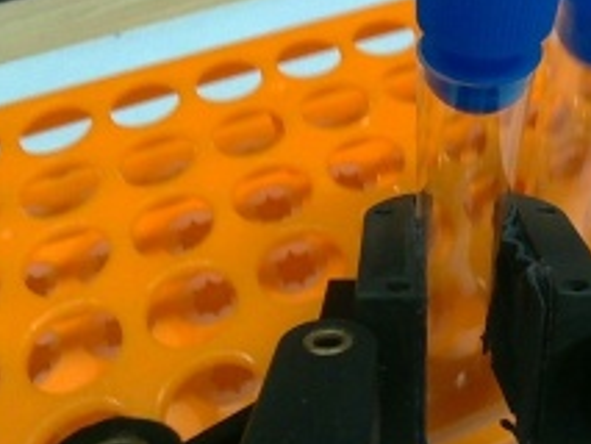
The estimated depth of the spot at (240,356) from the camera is 11.5 cm.
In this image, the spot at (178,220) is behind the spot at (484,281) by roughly 5.8 cm.
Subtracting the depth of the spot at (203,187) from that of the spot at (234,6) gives 14.1 cm.
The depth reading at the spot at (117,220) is 14.2 cm.
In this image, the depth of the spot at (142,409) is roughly 11.2 cm.
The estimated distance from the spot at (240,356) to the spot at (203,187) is 4.5 cm.
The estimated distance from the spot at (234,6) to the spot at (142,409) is 21.7 cm.
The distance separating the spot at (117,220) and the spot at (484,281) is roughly 8.8 cm.
